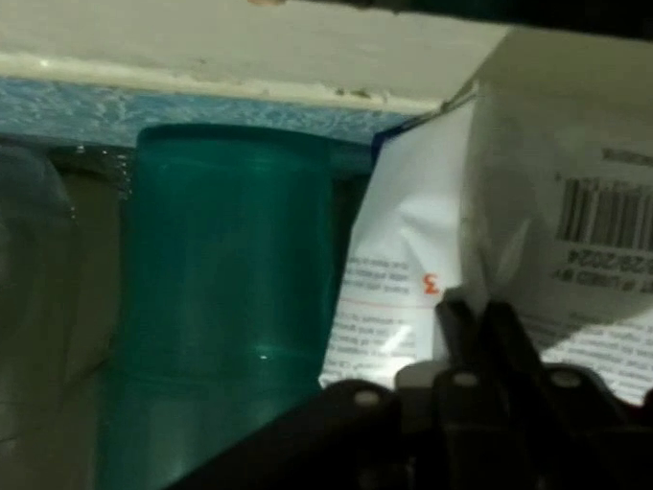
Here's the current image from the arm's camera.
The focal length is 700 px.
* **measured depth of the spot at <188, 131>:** 21.9 cm
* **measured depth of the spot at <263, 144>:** 22.7 cm
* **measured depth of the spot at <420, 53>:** 16.8 cm
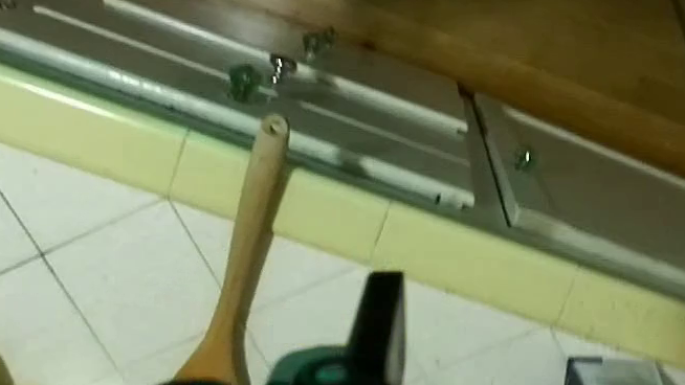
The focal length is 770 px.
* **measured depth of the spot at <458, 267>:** 58.6 cm
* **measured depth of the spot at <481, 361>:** 60.8 cm
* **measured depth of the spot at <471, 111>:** 131.1 cm
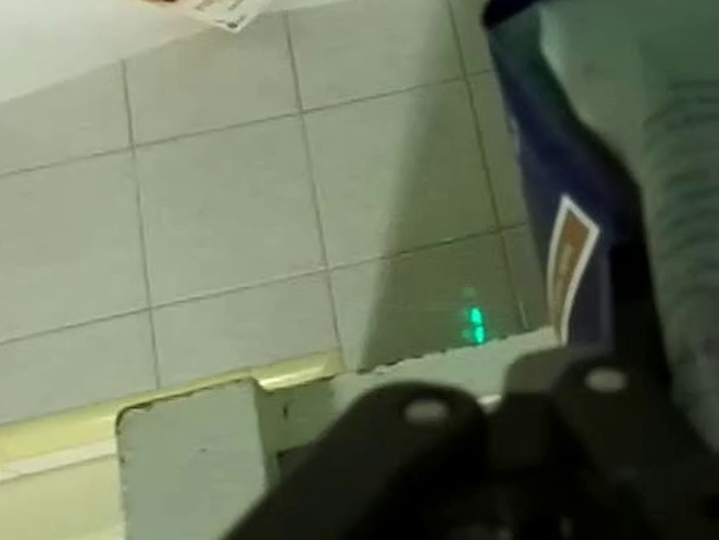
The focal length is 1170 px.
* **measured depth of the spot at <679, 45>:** 15.0 cm
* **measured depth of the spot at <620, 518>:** 9.7 cm
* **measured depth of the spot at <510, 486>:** 11.7 cm
